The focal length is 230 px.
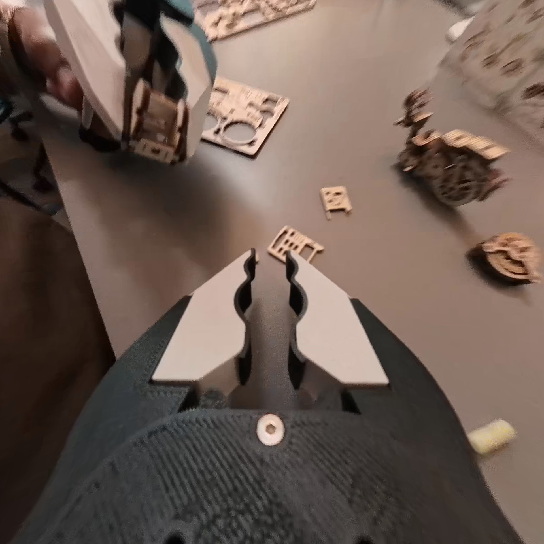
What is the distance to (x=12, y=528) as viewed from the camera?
11.4 cm

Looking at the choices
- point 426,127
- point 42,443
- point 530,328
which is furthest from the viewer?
point 426,127

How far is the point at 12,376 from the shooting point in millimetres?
128

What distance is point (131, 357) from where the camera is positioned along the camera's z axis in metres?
0.069

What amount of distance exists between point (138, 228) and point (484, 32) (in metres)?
0.403

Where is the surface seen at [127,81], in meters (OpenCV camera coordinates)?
(-0.058, -0.076, 0.091)

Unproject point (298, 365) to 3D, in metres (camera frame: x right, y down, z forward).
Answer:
(0.008, 0.030, 0.074)

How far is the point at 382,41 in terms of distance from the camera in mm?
308

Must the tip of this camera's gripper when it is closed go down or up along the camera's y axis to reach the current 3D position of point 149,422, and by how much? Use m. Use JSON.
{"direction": "down", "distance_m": 0.050}

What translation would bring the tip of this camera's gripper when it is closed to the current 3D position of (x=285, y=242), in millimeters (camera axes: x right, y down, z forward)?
(11, -10, 35)

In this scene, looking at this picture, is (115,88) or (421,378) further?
(115,88)

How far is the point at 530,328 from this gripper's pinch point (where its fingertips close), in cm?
20.1

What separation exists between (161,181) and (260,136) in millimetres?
106

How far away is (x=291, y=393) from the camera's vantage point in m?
0.148

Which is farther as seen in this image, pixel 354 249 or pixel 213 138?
pixel 213 138

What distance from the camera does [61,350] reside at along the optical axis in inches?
5.85

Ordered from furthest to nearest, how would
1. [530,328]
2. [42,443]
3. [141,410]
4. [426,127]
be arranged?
[426,127] → [530,328] → [42,443] → [141,410]

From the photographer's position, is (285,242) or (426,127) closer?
(285,242)

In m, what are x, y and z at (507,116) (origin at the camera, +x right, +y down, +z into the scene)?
(0.268, -0.177, 0.259)

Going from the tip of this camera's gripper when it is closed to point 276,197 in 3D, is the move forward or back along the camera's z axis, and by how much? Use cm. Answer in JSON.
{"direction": "forward", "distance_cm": 5.4}

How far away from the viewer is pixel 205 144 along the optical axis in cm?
22.7

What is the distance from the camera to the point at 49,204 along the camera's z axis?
39.55 inches

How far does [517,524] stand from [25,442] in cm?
27.5

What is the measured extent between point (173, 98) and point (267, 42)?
273mm

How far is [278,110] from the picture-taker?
24.3 cm

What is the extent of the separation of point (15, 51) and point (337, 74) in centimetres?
30.0
